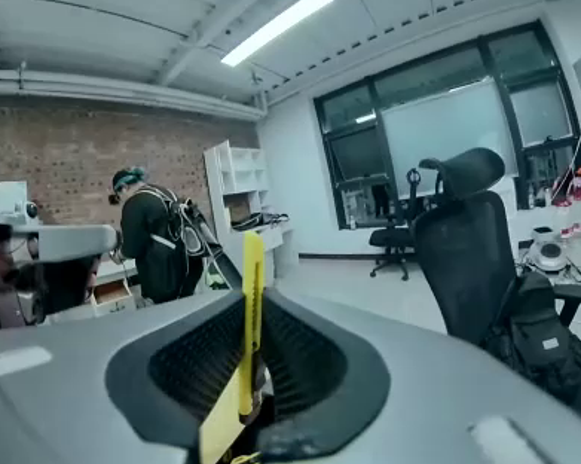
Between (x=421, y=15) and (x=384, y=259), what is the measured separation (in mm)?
3004

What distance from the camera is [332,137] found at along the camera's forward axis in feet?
10.64

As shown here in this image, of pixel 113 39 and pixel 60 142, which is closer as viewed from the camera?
pixel 113 39

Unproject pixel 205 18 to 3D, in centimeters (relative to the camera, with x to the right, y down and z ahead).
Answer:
(-70.9, -187.7, 131.9)

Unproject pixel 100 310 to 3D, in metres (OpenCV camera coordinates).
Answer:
(-1.371, 0.667, 1.334)

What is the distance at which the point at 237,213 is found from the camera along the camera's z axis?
10.362ft

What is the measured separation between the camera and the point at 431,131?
8.312 feet

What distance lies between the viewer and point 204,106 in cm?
248.3

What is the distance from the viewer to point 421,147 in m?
2.66

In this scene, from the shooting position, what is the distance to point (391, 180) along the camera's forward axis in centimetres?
296.0

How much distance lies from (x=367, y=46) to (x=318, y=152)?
1621 mm

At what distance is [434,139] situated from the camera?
8.330ft

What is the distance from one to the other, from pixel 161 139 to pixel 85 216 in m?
1.29

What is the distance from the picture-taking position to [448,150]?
249.4cm

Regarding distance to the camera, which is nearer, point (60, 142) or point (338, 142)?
point (60, 142)

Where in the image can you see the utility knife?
(253, 302)

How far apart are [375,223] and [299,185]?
4.195 ft

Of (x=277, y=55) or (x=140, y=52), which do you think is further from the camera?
(x=277, y=55)
